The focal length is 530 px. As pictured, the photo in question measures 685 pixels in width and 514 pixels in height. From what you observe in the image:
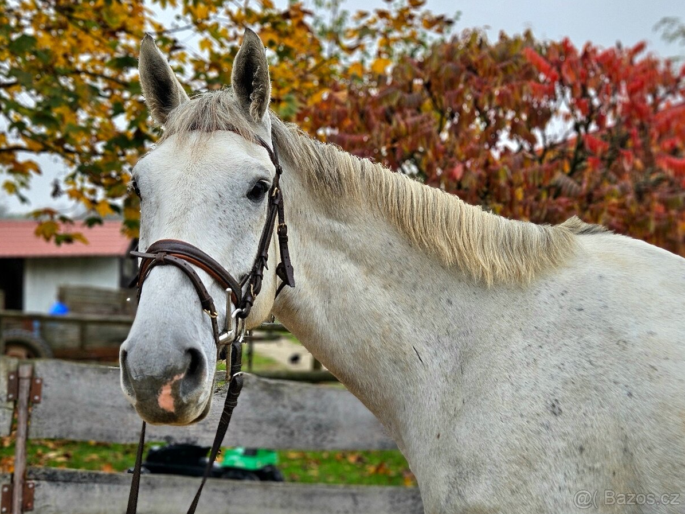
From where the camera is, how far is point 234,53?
4574mm

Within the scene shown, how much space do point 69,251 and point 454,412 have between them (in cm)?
1979

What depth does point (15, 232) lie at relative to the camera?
18962 millimetres

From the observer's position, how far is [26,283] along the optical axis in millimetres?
18447

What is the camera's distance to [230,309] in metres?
1.80

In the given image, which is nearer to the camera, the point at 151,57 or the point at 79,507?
the point at 151,57

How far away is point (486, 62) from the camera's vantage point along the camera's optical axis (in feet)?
12.7

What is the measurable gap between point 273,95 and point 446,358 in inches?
121

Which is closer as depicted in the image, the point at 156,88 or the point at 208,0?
the point at 156,88

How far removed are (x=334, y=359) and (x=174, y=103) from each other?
126 centimetres

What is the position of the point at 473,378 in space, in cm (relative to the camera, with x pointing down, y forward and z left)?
(47, 203, -50)

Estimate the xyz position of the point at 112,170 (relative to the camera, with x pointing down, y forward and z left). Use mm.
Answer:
(-703, 4304, 1877)

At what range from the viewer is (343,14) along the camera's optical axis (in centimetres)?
1138

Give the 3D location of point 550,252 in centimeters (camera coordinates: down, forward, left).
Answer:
(-2, 222, -87)

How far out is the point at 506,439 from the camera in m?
1.88

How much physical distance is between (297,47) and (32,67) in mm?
2271

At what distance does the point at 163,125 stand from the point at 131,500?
1.55 m

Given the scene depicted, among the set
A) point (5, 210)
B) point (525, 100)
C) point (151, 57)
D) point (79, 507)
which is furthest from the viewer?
point (5, 210)

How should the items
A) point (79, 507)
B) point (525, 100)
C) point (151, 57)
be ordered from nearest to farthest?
1. point (151, 57)
2. point (79, 507)
3. point (525, 100)

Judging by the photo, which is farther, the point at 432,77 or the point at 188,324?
the point at 432,77

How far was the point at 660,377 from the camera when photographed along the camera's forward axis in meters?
1.89

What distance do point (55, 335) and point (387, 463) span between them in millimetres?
8274

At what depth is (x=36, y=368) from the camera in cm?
328
